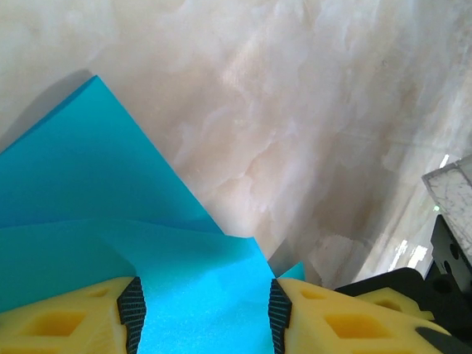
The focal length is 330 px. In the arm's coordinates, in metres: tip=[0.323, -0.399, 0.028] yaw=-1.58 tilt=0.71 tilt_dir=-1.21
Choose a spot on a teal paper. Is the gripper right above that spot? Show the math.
Teal paper: at (205, 280)
Going straight down, the gripper lands at: (186, 280)
Gap right in the image ≈ 0.007 m
Gap up in the image ≈ -0.003 m
Image right, in the arm's axes = (cos(yaw), sin(yaw)) = (cos(-1.58), sin(-1.58)) = (-0.009, -1.000)
Image up, in the arm's axes = (-sin(yaw), cos(yaw)) = (1.000, -0.009)
Move = gap right × image right + gap up × image up = 0.007 × (-0.009, -1.000) + (-0.003) × (1.000, -0.009) = (-0.003, -0.007) m
New position = tip + move = (0.323, -0.399) + (-0.003, -0.007) = (0.320, -0.406) m
Distance to move = √((-0.003)² + (-0.007)²) = 0.008 m
Lined up (within 0.02 m)? 0.008 < 0.02, so yes
